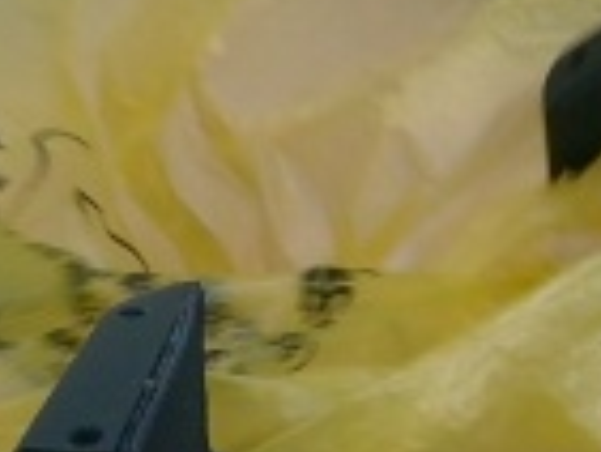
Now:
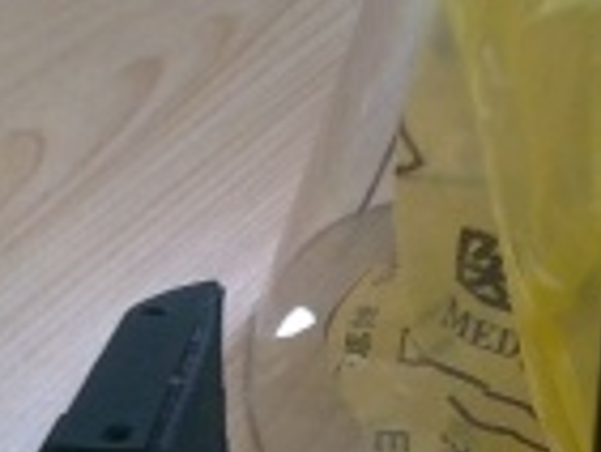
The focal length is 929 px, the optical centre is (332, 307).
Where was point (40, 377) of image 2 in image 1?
out of view
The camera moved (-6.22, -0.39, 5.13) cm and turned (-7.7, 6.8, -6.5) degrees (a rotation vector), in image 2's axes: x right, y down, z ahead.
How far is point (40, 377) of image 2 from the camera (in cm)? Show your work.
Match in image 1: out of view, so can't triangulate
Estimated depth ~ 21.2 cm
